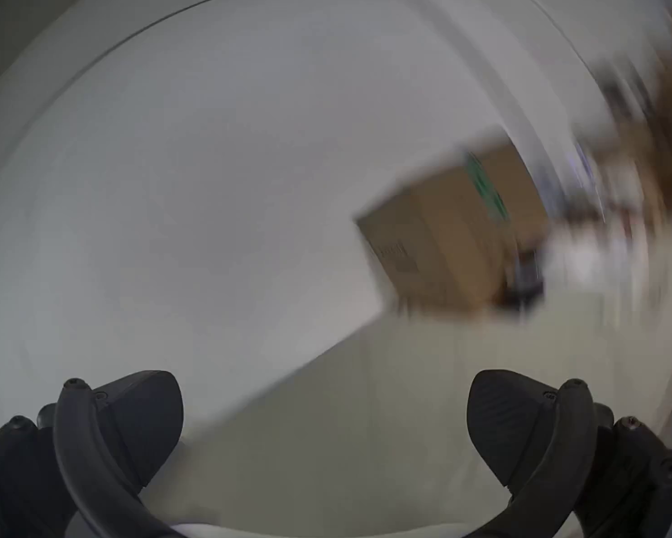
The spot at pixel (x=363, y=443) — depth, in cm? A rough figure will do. 54 cm
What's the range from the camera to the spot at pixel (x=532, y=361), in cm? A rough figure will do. 42 cm
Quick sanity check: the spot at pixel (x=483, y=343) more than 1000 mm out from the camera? nope
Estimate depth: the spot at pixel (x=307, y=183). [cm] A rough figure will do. 126 cm
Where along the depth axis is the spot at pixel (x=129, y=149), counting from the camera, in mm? 1097 mm
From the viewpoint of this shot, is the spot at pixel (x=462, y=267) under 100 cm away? yep
